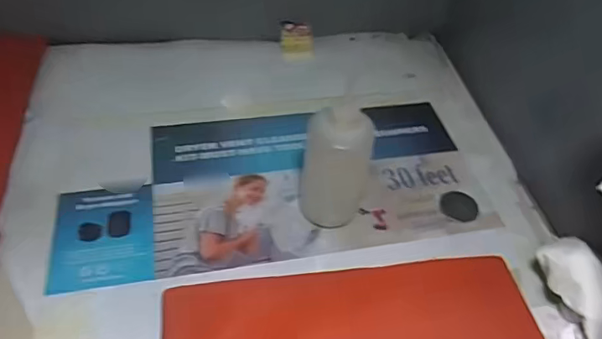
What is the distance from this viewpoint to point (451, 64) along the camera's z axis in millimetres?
895

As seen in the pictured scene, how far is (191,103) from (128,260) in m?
0.42

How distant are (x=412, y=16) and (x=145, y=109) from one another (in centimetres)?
52.8

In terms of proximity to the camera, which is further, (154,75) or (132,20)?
(132,20)

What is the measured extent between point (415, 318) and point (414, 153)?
11.18 inches

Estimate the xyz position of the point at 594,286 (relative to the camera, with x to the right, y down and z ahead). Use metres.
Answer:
(0.287, 0.114, 0.477)

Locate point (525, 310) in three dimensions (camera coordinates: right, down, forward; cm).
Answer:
(24.2, 15.3, 52.7)

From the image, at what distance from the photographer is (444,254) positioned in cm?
57.8

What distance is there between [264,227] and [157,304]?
153 mm

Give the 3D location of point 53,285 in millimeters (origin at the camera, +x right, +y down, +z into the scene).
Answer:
(-263, 123, 519)

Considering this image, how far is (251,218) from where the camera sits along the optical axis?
0.60 meters

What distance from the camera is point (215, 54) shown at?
93.6 cm

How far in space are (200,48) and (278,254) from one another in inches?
20.50

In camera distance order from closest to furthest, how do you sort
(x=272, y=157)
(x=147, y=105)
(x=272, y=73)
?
1. (x=272, y=157)
2. (x=147, y=105)
3. (x=272, y=73)

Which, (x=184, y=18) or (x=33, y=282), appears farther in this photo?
(x=184, y=18)

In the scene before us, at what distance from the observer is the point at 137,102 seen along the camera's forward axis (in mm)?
836

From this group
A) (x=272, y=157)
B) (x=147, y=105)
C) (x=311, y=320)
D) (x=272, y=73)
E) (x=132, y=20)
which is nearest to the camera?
(x=311, y=320)

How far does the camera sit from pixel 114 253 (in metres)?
0.56

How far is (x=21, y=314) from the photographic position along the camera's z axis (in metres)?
0.51

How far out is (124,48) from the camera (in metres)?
0.84

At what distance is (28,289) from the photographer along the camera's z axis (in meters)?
0.51

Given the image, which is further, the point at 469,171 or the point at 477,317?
the point at 469,171

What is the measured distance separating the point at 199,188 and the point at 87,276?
172mm
